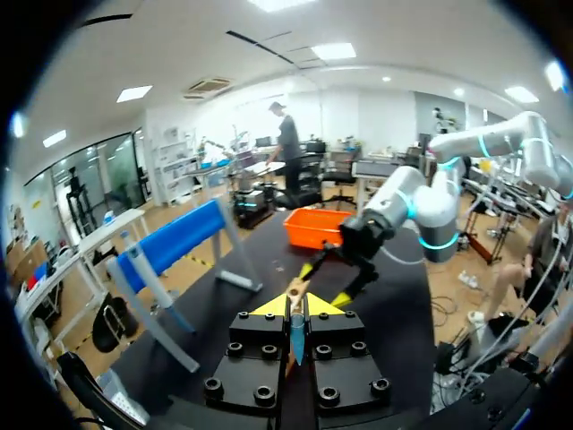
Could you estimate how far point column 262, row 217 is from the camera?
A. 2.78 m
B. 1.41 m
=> A
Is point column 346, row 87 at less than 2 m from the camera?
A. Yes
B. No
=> B
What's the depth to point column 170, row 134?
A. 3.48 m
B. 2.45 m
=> A
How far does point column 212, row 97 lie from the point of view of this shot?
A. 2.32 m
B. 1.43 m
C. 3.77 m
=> C
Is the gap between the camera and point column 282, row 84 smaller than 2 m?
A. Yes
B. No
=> B
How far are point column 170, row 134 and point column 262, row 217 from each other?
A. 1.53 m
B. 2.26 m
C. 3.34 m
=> C
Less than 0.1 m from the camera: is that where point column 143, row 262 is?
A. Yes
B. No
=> B
